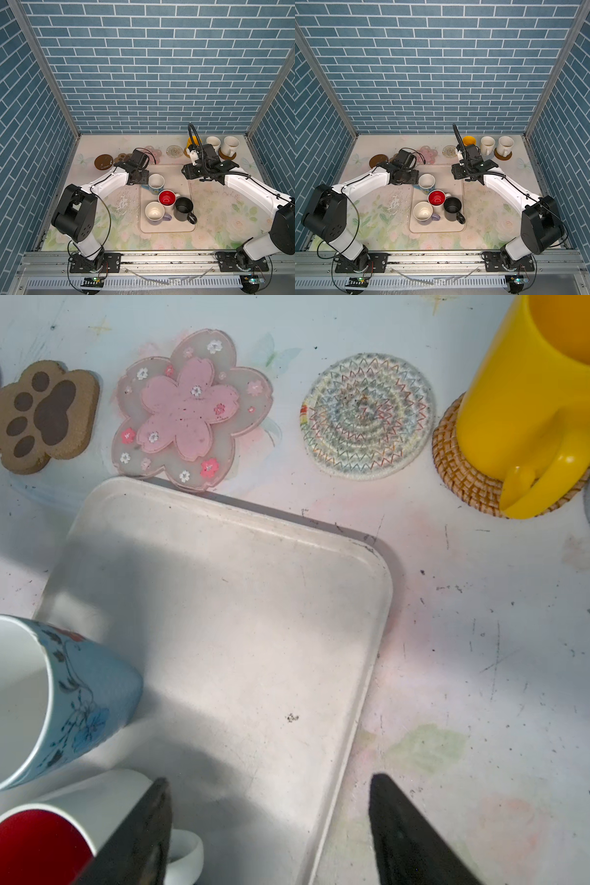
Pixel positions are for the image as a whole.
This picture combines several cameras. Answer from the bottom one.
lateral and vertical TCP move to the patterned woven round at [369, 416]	Right 3 inches, then up 4 inches
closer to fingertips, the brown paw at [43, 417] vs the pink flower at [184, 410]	The pink flower
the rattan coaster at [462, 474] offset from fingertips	Right 6 inches, then up 2 inches, then forward 8 inches
